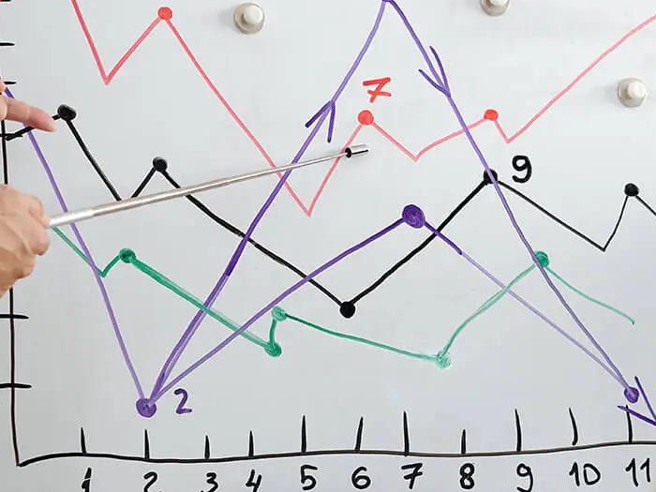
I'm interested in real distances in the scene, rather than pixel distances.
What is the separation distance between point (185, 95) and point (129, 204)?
5.2 inches

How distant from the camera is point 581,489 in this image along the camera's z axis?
4.98ft

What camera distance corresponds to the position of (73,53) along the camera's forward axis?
1.54 m

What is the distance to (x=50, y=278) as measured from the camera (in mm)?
1501

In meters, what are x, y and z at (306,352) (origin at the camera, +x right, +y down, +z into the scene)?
(-0.02, 0.10, 1.51)

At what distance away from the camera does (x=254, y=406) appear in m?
1.50

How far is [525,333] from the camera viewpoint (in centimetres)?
154

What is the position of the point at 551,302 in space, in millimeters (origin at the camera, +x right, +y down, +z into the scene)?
(217, 54, 1550)

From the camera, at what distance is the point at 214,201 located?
5.01 feet

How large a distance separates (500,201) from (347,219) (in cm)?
15

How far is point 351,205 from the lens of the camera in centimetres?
155

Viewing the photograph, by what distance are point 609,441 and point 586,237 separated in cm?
20

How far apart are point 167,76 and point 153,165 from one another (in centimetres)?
9

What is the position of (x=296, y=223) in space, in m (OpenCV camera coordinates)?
(-0.03, -0.02, 1.54)

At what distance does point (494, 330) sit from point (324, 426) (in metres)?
0.19

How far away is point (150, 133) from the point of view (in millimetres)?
1533

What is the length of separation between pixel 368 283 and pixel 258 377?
0.14 meters

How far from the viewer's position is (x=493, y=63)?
1589 millimetres
